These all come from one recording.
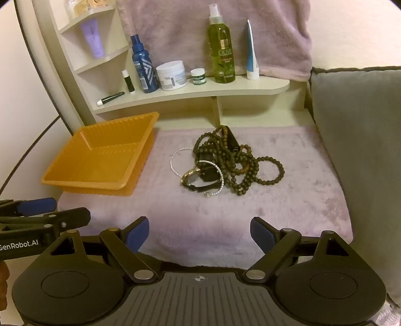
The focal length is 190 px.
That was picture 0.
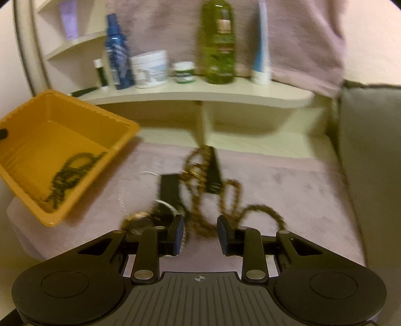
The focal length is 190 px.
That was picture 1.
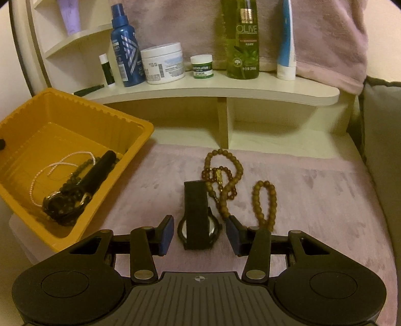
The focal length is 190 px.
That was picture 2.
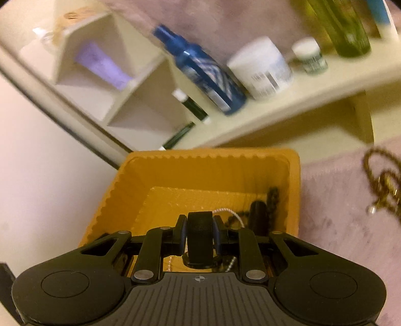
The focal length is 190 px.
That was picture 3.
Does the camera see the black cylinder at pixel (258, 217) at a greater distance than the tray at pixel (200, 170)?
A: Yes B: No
B: No
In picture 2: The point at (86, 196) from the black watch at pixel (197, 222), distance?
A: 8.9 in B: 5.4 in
B: 5.4 in
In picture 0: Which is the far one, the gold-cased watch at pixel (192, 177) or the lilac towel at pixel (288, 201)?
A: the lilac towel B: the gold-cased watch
B: the gold-cased watch
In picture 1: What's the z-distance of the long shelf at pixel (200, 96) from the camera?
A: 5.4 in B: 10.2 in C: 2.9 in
B: 10.2 in
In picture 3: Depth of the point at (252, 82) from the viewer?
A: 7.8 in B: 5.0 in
A: 7.8 in
